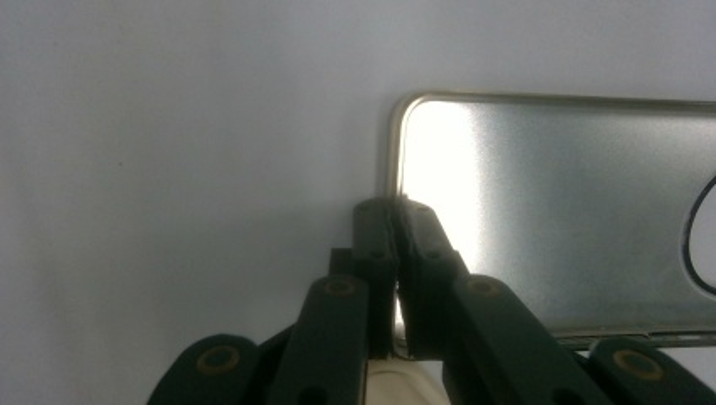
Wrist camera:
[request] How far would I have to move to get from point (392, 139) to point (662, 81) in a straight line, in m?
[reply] 0.088 m
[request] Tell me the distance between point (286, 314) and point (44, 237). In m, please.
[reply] 0.070 m
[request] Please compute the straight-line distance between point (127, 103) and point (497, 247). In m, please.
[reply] 0.115 m
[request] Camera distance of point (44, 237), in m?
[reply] 0.099 m
